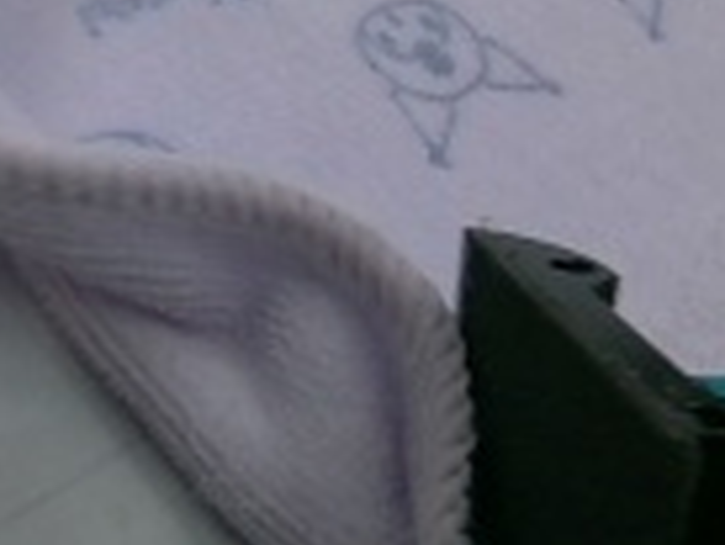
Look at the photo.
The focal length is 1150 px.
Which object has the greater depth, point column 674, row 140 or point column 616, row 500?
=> point column 674, row 140
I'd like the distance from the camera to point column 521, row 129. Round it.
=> 16 centimeters
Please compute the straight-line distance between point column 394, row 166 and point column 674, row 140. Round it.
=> 5 centimeters
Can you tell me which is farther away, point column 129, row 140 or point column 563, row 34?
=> point column 563, row 34
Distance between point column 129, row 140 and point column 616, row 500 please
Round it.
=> 7 centimeters
